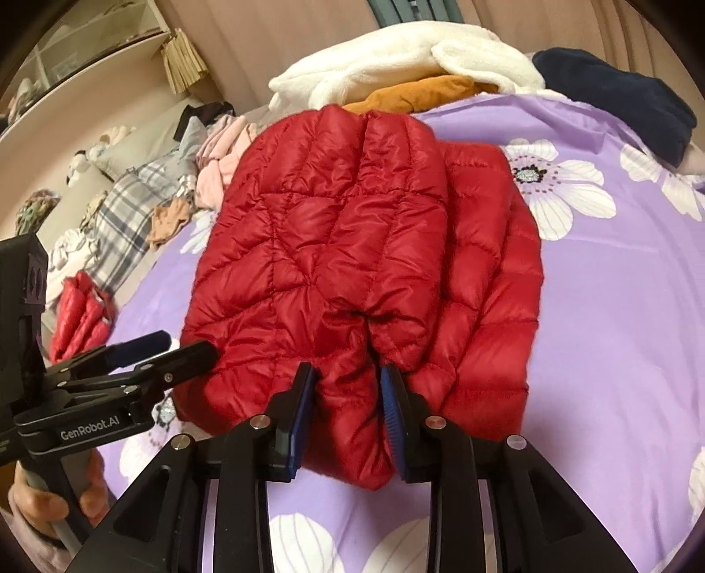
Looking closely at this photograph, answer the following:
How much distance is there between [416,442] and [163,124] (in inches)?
61.95

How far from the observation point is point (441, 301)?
12.5 centimetres

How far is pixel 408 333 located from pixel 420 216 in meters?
0.054

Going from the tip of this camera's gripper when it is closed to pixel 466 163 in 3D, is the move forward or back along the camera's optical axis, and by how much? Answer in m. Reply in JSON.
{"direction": "forward", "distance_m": 0.035}

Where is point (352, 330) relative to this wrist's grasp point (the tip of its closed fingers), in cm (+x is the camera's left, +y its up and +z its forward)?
(0.1, 2.5, -1.5)

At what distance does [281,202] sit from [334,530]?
0.198 m

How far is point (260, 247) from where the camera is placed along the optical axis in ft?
0.452

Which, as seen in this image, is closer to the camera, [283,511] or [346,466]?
[346,466]

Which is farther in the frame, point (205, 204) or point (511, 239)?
point (205, 204)

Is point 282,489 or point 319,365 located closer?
point 319,365

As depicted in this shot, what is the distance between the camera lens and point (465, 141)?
35.1cm

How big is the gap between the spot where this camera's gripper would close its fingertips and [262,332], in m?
0.051

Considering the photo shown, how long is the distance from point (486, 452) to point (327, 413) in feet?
0.211

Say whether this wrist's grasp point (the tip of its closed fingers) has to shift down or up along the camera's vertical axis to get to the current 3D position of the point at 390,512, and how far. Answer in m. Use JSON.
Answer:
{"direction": "down", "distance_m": 0.086}

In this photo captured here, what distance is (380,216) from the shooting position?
0.396 ft

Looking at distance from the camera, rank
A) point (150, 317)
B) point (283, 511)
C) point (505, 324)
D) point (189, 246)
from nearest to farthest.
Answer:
point (505, 324), point (283, 511), point (150, 317), point (189, 246)

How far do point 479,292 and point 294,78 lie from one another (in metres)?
0.556

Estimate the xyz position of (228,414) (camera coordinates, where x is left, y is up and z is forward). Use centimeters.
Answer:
(6.5, -5.8, 12.4)

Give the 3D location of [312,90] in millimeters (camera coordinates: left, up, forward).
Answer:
(77, 412, 408)

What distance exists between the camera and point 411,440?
0.069m

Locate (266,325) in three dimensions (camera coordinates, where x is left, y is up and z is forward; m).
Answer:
(0.043, -0.011, 0.131)

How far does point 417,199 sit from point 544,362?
5.20 inches

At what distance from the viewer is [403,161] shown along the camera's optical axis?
12.5 cm

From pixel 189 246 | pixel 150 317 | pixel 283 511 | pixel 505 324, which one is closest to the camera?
pixel 505 324

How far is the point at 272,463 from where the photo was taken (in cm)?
6.3

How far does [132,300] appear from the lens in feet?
1.632

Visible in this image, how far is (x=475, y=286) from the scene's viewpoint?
123 mm
